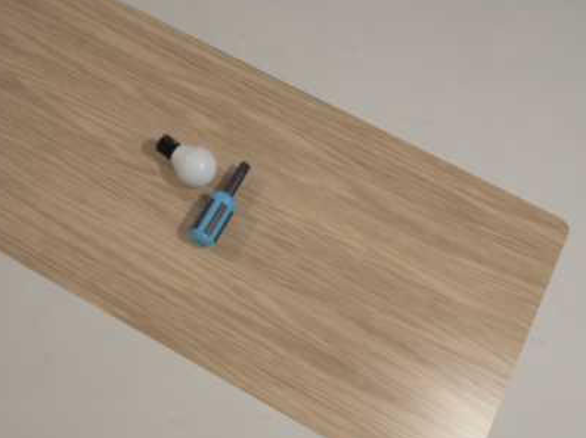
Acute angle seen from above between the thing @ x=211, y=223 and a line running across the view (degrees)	63 degrees
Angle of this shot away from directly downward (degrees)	22 degrees
